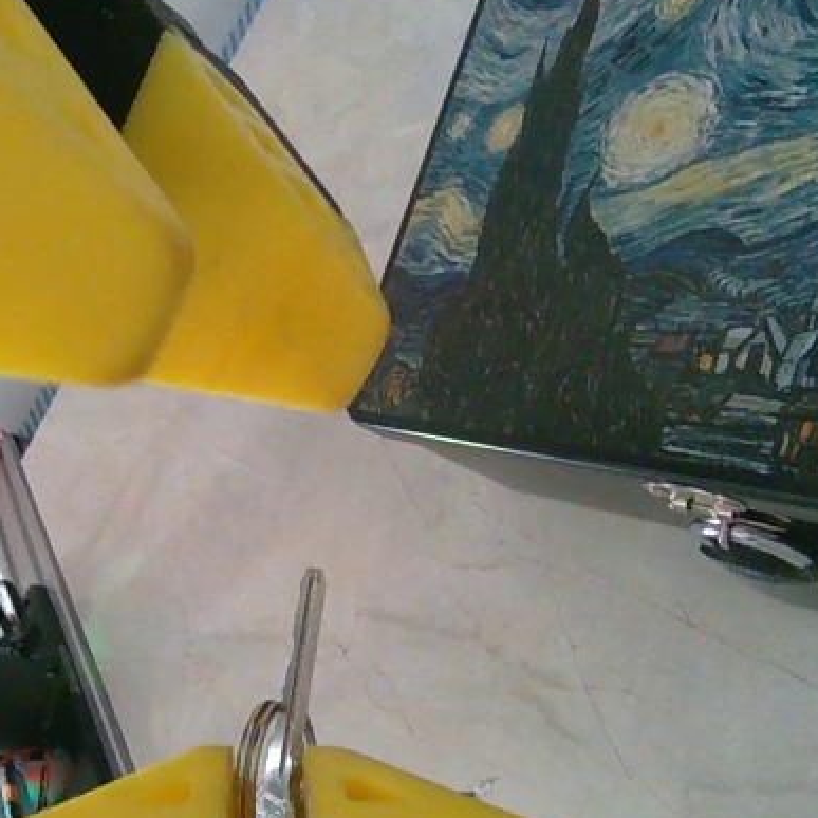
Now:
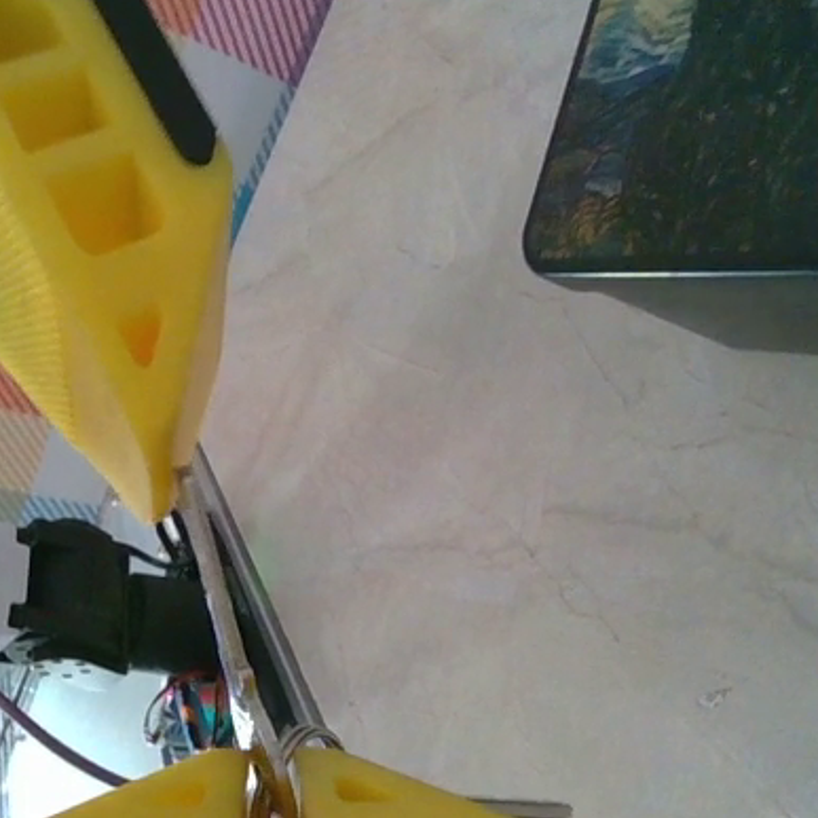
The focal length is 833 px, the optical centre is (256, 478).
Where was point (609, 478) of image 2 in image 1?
[411, 589]
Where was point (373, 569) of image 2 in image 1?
[202, 656]
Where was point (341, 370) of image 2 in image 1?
[184, 465]
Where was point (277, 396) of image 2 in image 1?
[122, 482]
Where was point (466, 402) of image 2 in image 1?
[294, 508]
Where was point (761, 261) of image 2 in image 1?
[518, 442]
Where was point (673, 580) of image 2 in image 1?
[457, 681]
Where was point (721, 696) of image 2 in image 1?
[490, 784]
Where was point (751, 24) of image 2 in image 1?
[518, 256]
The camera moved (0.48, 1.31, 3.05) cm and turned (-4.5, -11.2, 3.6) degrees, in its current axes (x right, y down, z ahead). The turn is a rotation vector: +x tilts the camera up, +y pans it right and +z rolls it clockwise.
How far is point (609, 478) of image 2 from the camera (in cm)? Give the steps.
In image 1: (411, 589)
Lens distortion: small
Without the rotation = (411, 589) rotated by (4.5, 11.2, -3.6) degrees = (591, 512)
Shift in y = 512 - 478 = 34 px
Pixels from centre = 512 - 478 = 34 px
Depth = (focal length * move down - pixels from centre * move ahead) / shift = (833 * 1.31 - 34 * 3.05) / 34 = (1091.23 - 103.7) / 34 = 987.53 / 34 = 29.0 cm
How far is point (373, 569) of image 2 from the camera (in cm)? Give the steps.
In image 1: (202, 656)
Lens distortion: small
Without the rotation = (202, 656) rotated by (4.5, 11.2, -3.6) degrees = (374, 587)
Shift in y = 587 - 569 = 18 px
Pixels from centre = 587 - 478 = 109 px
Depth = (focal length * move down - pixels from centre * move ahead) / shift = (833 * 1.31 - 109 * 3.05) / 18 = (1091.23 - 332.45) / 18 = 758.78 / 18 = 42.2 cm
